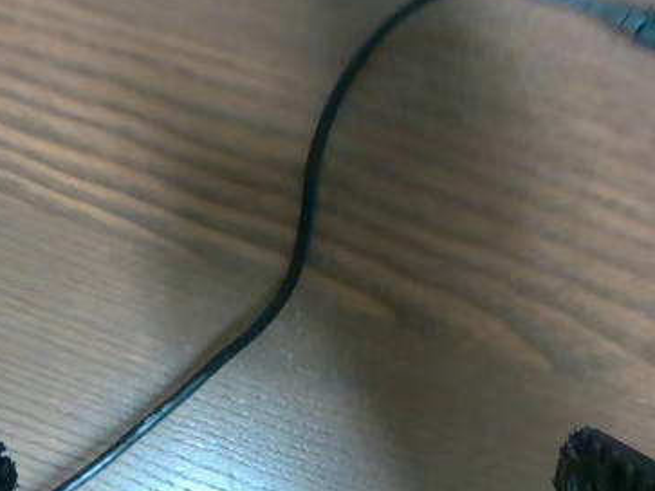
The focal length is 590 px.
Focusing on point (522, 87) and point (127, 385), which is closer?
point (127, 385)

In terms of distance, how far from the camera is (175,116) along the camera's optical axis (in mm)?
220

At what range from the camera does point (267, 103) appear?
22.4 cm

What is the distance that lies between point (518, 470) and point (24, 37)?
9.67 inches

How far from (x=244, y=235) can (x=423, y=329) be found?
0.074 meters

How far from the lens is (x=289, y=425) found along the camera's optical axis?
0.680ft

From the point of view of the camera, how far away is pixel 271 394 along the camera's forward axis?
20.8cm

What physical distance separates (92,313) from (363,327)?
9.9cm

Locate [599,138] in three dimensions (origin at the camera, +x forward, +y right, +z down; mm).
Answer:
(233, 104, -41)

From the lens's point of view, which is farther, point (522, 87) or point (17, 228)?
point (522, 87)

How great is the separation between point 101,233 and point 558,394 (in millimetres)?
177

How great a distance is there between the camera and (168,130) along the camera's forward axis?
0.219m

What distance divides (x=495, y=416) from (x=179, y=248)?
130 millimetres

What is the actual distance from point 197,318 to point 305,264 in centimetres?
4.4

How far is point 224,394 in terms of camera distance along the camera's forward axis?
0.679ft

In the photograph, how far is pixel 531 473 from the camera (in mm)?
212

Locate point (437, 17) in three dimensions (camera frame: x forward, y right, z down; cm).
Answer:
(23.4, 4.2, -8.9)

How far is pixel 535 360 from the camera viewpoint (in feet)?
0.715

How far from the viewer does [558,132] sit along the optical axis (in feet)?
0.759

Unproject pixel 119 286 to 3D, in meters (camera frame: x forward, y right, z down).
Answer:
(0.209, -0.076, 0.015)
